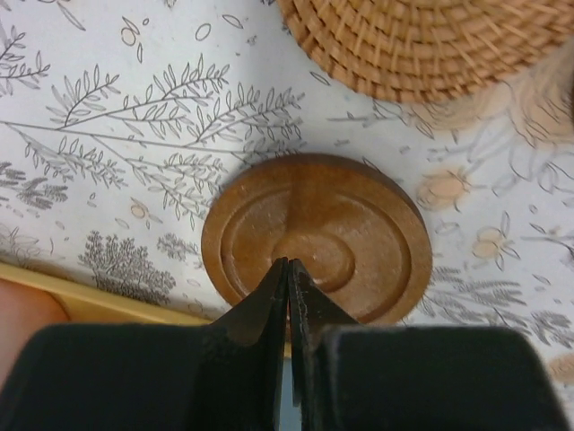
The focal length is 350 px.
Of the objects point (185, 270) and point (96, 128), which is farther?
point (185, 270)

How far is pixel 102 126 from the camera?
155mm

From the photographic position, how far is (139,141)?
0.157m

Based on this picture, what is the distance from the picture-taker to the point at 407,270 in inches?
6.29

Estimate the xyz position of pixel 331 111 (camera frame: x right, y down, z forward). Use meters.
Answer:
(0.016, -0.042, 0.136)

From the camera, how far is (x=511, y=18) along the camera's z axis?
10.6 centimetres

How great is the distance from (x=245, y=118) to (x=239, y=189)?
30 mm

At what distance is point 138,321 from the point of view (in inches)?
8.69

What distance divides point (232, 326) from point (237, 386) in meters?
0.035

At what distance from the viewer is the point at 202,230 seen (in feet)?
0.546

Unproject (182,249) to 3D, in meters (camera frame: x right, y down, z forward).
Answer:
(-0.058, 0.016, 0.190)

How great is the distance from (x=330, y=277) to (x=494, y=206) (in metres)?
0.080

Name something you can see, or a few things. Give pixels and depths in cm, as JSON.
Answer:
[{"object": "yellow tray", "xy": [90, 301], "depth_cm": 20.7}, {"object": "dark wooden coaster", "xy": [350, 224], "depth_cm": 15.3}]

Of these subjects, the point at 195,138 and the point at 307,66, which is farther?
the point at 195,138

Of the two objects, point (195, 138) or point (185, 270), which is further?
point (185, 270)

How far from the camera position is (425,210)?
153mm

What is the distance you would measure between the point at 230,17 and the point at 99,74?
61 millimetres

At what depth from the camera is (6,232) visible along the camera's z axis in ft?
0.672
